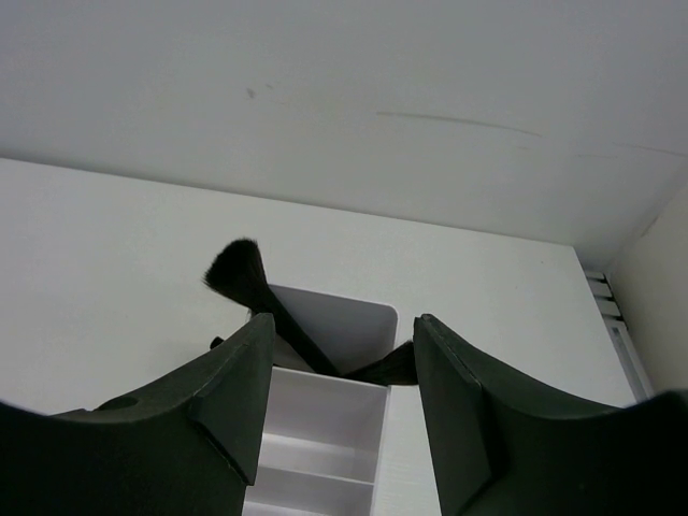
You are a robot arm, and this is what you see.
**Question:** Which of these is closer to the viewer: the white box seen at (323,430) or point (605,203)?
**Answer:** The white box seen at (323,430).

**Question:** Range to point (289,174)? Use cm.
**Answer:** 50.2 centimeters.

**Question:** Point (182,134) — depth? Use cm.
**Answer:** 47.4 centimeters.

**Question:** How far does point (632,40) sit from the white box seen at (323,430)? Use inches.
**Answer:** 16.8 inches.

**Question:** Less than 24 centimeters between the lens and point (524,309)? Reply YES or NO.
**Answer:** NO.

